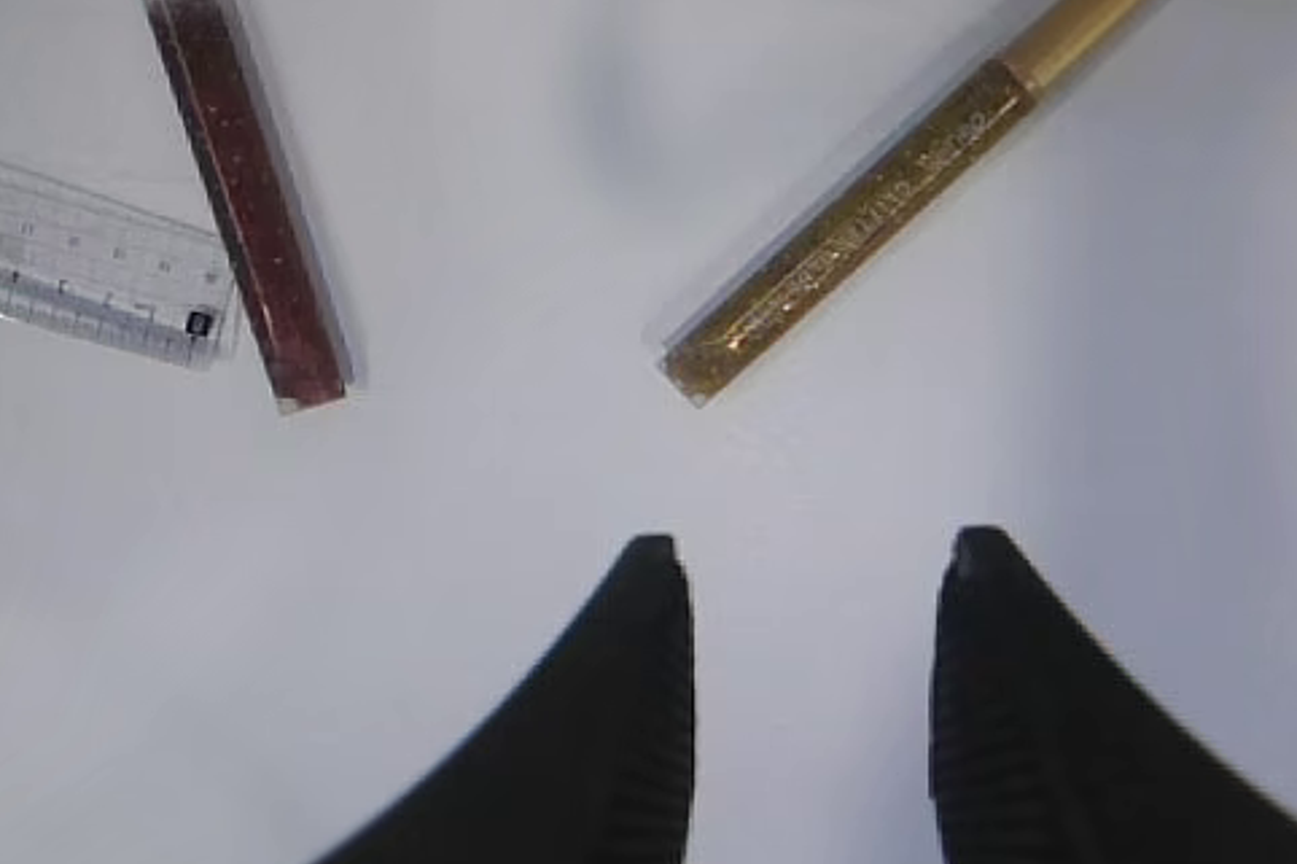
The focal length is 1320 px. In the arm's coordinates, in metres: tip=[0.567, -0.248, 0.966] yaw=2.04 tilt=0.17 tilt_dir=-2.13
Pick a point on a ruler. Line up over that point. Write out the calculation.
Ruler: pixel (55, 257)
Spot straight below the gripper: (859, 198)
Gap right in the image ~ -0.180 m
Gap up in the image ~ -0.017 m
Image right, in the arm's axes = (cos(yaw), sin(yaw)) = (cos(2.04), sin(2.04)) = (-0.452, 0.892)
Image up, in the arm's axes = (-sin(yaw), cos(yaw)) = (-0.892, -0.452)
Move = gap right * image right + gap up * image up = -0.180 * (-0.452, 0.892) + (-0.017) * (-0.892, -0.452) = (0.097, -0.153) m
New position = tip + move = (0.567, -0.248) + (0.097, -0.153) = (0.664, -0.401) m
Distance to move = sqrt(0.097**2 + (-0.153)**2) = 0.181 m
Already lined up (within 0.02 m)? 0.181 >= 0.02, so no
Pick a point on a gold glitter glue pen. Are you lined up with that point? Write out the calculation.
Gold glitter glue pen: pixel (1013, 82)
Spot straight below the gripper: (859, 198)
Gap right in the image ~ 0.031 m
Gap up in the image ~ 0.025 m
Image right, in the arm's axes = (cos(yaw), sin(yaw)) = (cos(2.04), sin(2.04)) = (-0.452, 0.892)
Image up, in the arm's axes = (-sin(yaw), cos(yaw)) = (-0.892, -0.452)
Move = gap right * image right + gap up * image up = 0.031 * (-0.452, 0.892) + 0.025 * (-0.892, -0.452) = (-0.036, 0.016) m
New position = tip + move = (0.567, -0.248) + (-0.036, 0.016) = (0.531, -0.232) m
Distance to move = sqrt((-0.036)**2 + 0.016**2) = 0.039 m
Lined up (within 0.02 m)? 0.039 >= 0.02, so no
